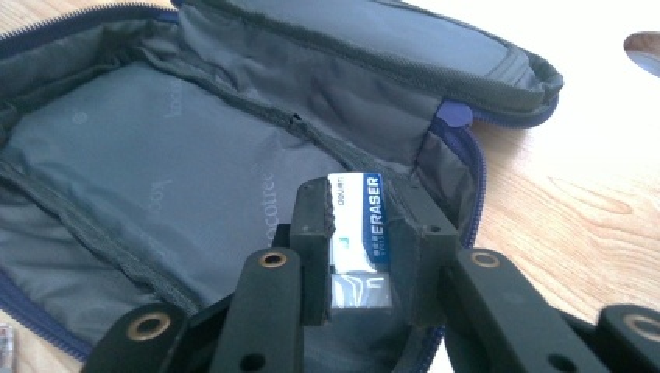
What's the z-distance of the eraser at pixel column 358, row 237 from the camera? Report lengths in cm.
9.3cm from the camera.

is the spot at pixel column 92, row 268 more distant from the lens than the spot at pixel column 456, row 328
Yep

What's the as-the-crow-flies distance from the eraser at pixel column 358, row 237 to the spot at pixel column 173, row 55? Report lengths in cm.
approx 16.6cm

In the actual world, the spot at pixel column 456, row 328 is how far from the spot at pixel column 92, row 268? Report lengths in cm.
Estimated: 12.2cm.

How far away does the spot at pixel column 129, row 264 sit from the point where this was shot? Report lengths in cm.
Its depth is about 12.3cm.

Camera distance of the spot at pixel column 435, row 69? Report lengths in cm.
About 13.1cm.

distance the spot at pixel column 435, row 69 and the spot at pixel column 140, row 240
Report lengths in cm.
Roughly 13.4cm.

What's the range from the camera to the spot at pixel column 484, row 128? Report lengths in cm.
Estimated at 18.0cm.

